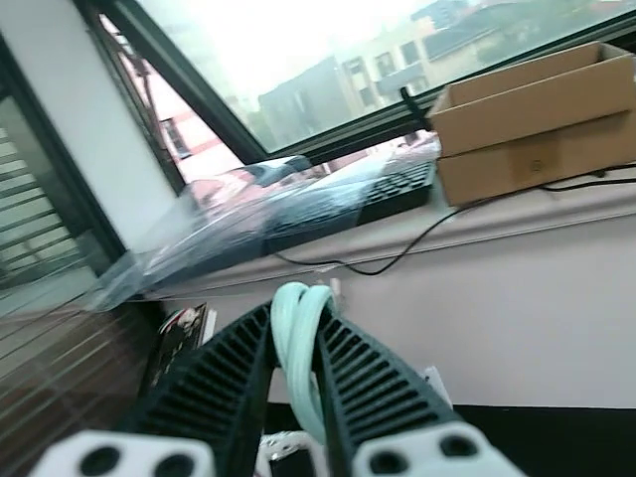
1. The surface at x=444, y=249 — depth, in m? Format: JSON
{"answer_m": 0.517}
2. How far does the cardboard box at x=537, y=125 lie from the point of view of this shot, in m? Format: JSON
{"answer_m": 0.442}
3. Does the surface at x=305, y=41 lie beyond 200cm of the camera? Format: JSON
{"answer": false}
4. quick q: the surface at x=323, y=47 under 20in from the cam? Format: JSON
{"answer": false}
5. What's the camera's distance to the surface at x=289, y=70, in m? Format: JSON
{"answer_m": 0.909}
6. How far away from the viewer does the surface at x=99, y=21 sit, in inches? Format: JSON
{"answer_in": 35.0}
